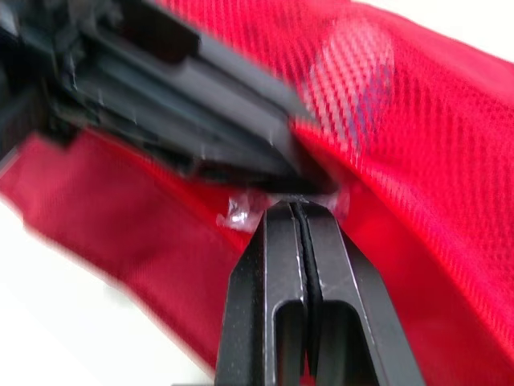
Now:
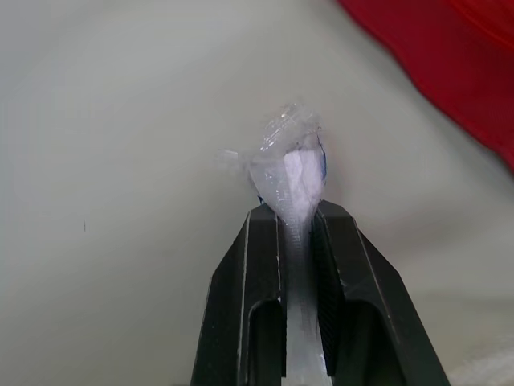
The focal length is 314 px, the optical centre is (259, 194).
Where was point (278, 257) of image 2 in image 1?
on the gripper
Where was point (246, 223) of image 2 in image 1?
on the gripper
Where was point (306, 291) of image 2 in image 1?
moved
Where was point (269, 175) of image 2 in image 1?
moved
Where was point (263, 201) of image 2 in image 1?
on the gripper
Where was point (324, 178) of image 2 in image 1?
moved
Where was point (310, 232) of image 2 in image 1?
on the gripper
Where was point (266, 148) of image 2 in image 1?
moved
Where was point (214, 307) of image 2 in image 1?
on the gripper
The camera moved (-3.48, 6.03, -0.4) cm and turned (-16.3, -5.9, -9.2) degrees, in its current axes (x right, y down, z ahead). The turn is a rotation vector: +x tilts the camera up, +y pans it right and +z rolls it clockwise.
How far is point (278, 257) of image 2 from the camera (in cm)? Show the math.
In image 1: it moves with the camera, so can't triangulate
Depth ~ 6.5 cm
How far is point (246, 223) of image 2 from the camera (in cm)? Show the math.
In image 1: it moves with the camera, so can't triangulate
Depth ~ 7.6 cm
